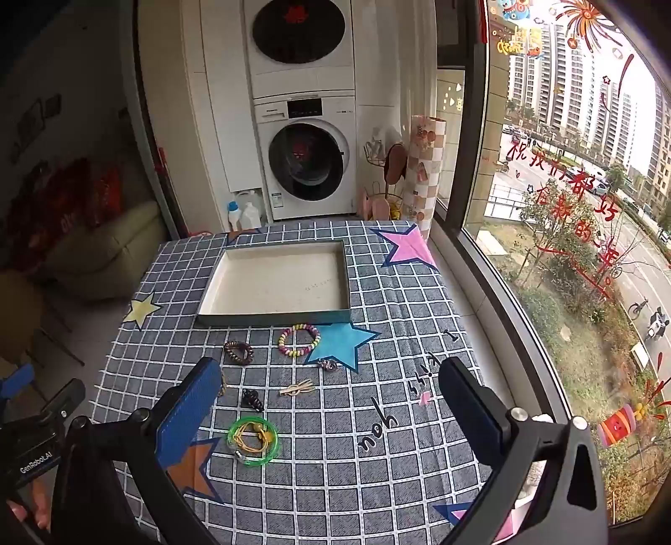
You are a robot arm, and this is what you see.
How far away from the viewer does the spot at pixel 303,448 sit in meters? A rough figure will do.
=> 0.30 metres
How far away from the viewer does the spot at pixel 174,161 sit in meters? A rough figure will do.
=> 1.06 metres
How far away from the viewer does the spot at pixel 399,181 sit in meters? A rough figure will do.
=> 1.36 metres
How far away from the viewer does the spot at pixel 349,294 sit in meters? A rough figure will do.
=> 0.45 metres
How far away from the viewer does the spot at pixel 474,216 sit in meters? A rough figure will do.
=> 1.18 metres
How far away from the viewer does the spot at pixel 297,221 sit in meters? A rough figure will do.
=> 1.75 metres
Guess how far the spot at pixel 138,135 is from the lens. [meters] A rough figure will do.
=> 0.92 metres
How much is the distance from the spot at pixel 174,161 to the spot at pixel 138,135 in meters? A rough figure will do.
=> 0.30 metres
